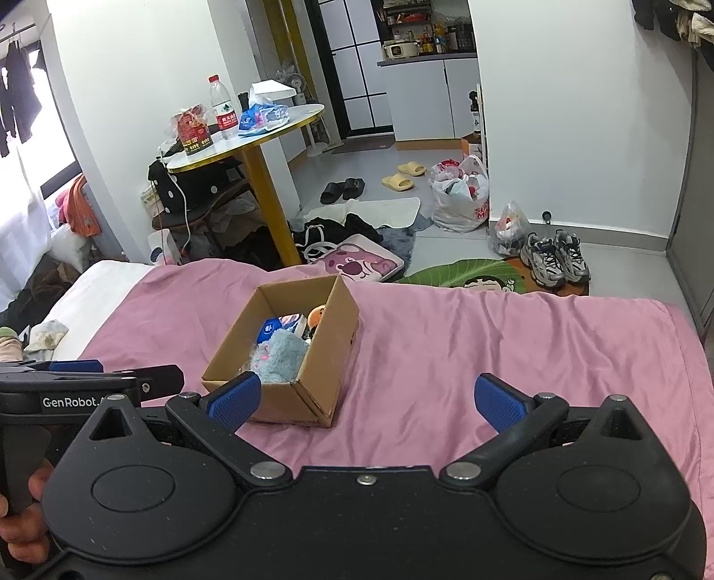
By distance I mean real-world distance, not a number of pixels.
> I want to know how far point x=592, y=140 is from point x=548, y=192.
0.305m
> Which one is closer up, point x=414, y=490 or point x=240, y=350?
point x=414, y=490
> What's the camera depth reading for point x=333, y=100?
2.799m
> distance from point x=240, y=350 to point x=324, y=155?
2.732m
